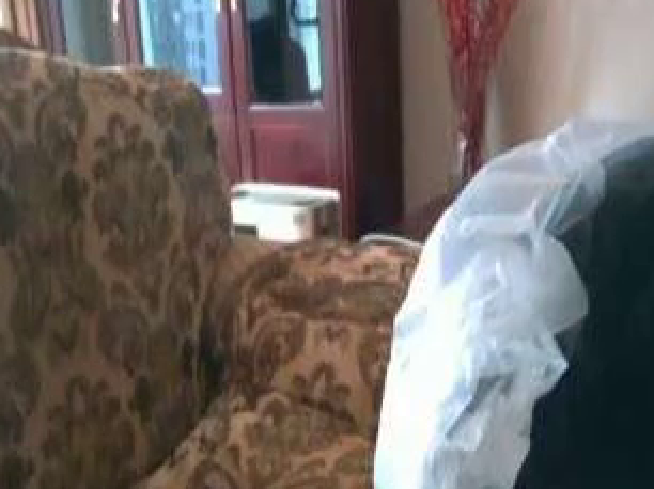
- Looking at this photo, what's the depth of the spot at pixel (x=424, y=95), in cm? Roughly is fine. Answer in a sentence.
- In this image, the depth of the spot at pixel (x=424, y=95) is roughly 264 cm.
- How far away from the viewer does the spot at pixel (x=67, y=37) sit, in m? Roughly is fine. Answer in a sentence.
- The estimated depth of the spot at pixel (x=67, y=37) from the camera is 3.02 m.
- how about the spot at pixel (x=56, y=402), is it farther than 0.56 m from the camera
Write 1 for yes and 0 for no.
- 1
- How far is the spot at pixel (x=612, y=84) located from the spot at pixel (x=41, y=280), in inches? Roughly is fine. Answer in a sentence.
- The spot at pixel (x=612, y=84) and the spot at pixel (x=41, y=280) are 75 in apart.
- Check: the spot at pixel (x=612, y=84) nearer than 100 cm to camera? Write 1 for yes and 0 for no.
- 0
